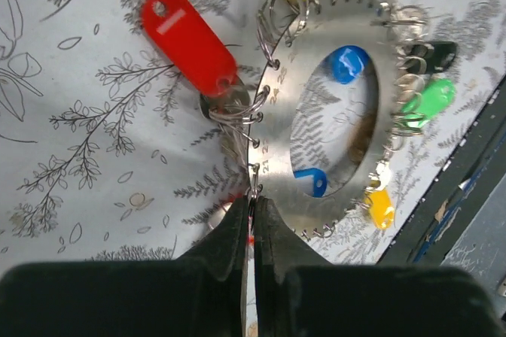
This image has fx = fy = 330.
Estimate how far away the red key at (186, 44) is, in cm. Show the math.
Physical size ~ 2.1 cm
Edge pixels: (170, 58), (208, 26)
Size in pixels = sqrt((208 - 170)**2 + (58 - 26)**2) = 50 px
Depth = focal length * physical size / size in pixels = 330 * 2.1 / 50 = 13.9 cm
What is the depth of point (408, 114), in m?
0.223
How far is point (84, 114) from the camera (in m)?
0.136
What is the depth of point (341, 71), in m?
0.184
